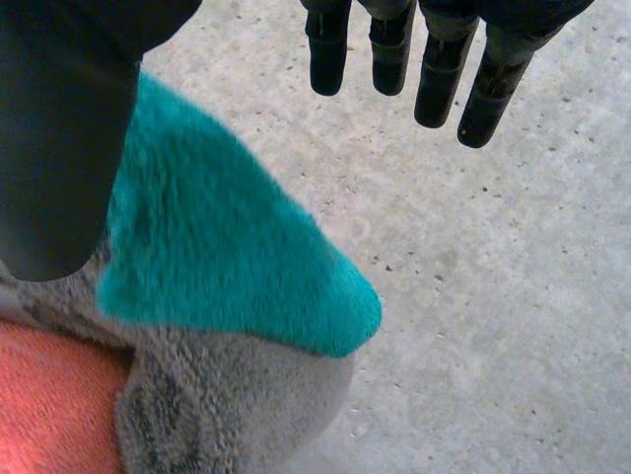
Estimate depth: the surface at (306,134).
=> Looks like 0.599 m.
what is distance of the surface at (503,310) to the camera
=> It's 0.552 m away.
Tell me the distance between the camera and the surface at (335,226).
=> About 0.589 m from the camera.
depth of the surface at (353,217)
=> Roughly 0.585 m from the viewpoint.
